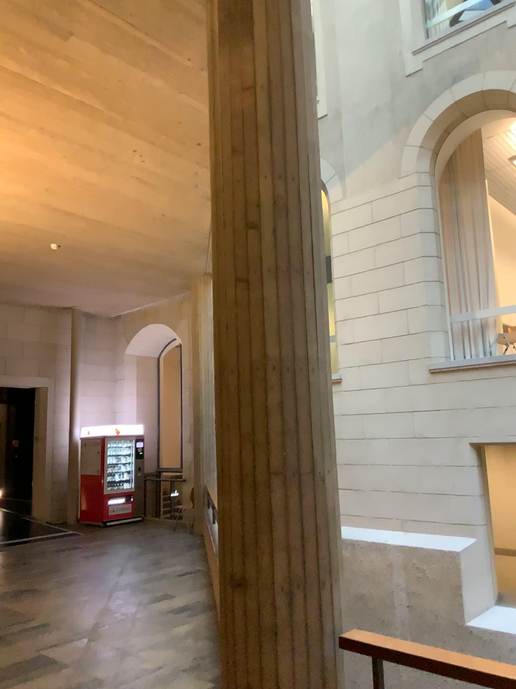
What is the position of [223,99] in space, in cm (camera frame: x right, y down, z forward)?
(-16, -111, 268)

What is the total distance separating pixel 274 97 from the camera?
262cm

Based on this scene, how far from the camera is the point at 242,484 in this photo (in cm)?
238

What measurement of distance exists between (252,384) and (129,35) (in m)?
3.37

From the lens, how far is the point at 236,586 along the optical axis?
2.33m

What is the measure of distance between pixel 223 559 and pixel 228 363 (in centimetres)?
82

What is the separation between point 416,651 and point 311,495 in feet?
2.13

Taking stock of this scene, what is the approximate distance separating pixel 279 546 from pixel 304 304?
3.28ft

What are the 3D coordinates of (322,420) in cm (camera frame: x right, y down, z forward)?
(28, 35, 243)

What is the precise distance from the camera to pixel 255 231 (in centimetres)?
251

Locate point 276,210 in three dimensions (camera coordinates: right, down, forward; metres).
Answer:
(0.09, -0.56, 2.52)

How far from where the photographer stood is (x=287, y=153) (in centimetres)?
260

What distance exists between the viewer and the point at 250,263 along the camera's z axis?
2498mm

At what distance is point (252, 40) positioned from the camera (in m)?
2.66

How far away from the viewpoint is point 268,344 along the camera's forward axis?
7.87ft

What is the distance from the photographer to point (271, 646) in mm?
2207

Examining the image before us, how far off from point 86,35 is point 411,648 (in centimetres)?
448
